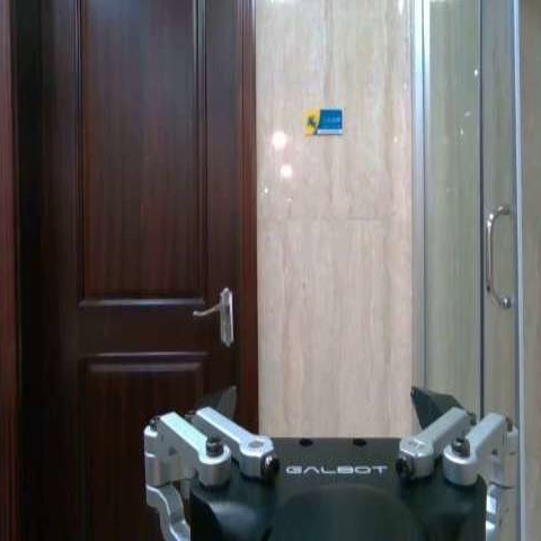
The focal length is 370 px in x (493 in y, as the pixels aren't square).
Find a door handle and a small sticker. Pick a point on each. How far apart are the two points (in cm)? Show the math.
Door handle: pixel (225, 307), depth ≈ 124.9 cm
Small sticker: pixel (322, 121), depth ≈ 118.7 cm
Gap in the image plane ≈ 56.1 cm
Depth gap = 124.9 − 118.7 = 6.2 cm
Total distance = √(gap in the image plane² + depth gap²) = √(56.1² + 6.2²) = 56.4 cm
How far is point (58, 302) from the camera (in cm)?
123.0
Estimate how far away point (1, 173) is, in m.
1.113
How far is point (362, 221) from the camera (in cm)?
118.9
